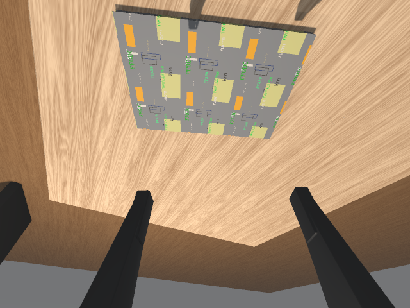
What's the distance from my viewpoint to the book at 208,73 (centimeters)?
Around 21.8 cm.
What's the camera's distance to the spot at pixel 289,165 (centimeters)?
About 34.6 cm from the camera.
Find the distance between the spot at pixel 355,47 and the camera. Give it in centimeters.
Depth: 20.5 cm.
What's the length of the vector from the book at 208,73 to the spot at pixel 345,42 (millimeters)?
Estimated: 156 mm.
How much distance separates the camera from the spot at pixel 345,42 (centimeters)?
About 20.2 cm.
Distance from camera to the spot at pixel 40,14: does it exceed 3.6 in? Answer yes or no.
Yes
